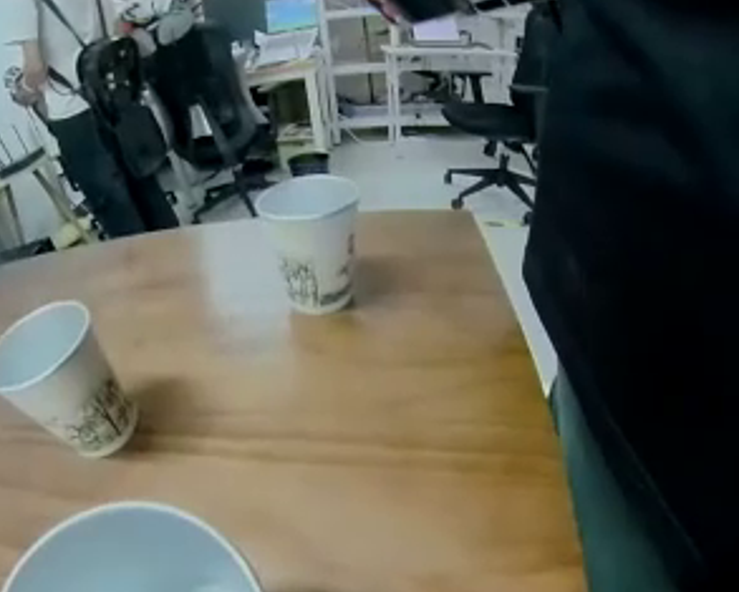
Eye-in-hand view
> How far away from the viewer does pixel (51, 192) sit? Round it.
157 centimetres
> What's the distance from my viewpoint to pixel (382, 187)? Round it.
239 centimetres
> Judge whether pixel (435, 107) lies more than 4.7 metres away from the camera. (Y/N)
N
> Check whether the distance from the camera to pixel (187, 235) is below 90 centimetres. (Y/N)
Y
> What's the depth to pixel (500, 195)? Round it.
231 centimetres
